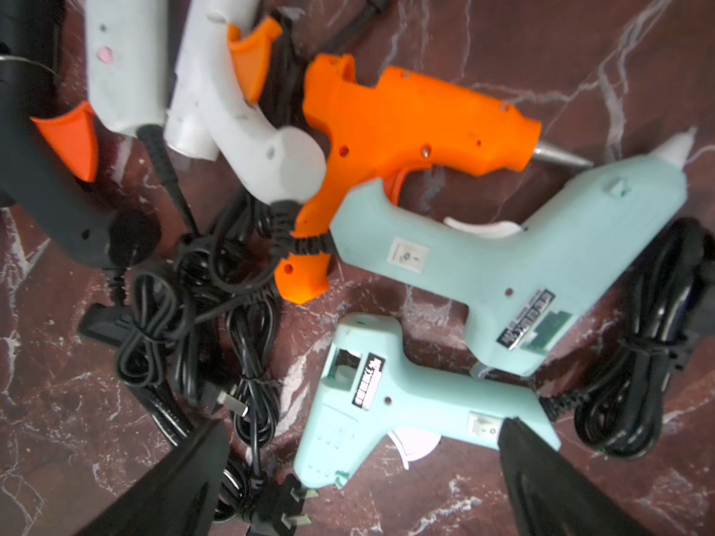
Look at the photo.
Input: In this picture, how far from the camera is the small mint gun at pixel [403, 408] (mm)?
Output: 152 millimetres.
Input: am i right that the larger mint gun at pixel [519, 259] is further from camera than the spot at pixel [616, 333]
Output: No.
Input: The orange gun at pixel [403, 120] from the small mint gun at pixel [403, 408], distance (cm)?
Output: 12.7 centimetres.
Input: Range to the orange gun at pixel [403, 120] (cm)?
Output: 12.9 centimetres.
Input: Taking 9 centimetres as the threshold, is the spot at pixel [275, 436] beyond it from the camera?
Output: Yes.
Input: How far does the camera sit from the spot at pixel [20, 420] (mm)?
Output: 263 millimetres.
